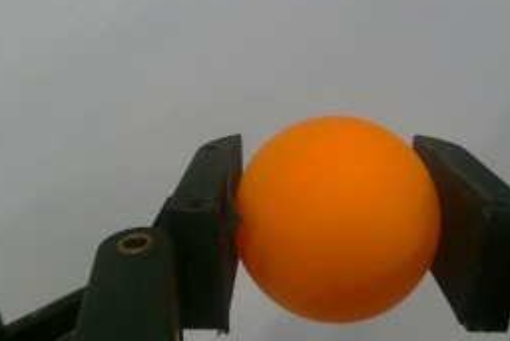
| depth of the orange ball | 0.08 m |
| the orange ball grip opening | 0.04 m |
